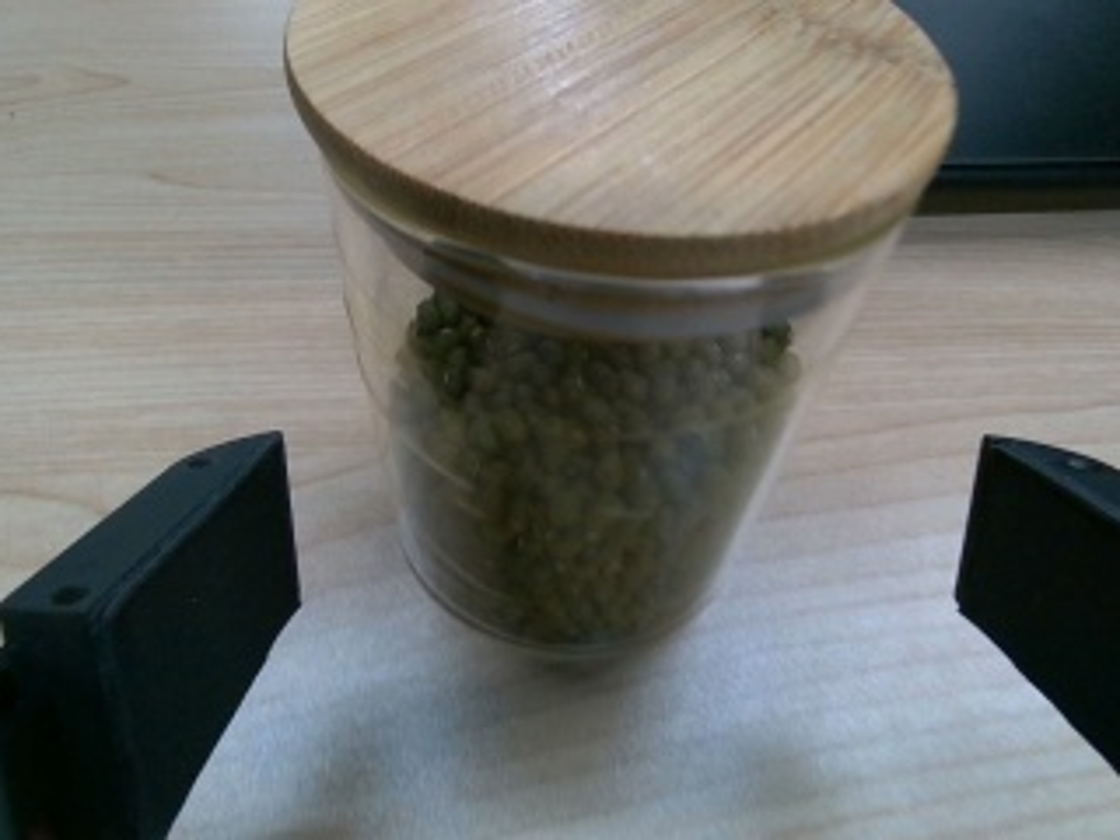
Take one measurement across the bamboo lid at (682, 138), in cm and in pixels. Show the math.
True size ≈ 5.6 cm
Edge pixels: (316, 138), (946, 138)
Size in the image = 946 - 316 = 630 px
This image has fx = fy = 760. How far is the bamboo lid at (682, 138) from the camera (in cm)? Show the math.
Depth = focal length · true size / size in the image = 760 · 5.6 / 630 = 6.8 cm
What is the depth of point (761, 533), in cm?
14.1
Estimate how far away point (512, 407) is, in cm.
7.9
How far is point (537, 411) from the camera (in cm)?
7.9
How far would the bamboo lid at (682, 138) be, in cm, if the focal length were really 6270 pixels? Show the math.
Depth = focal length · true size / size in the image = 6270 · 5.6 / 630 = 55.7 cm
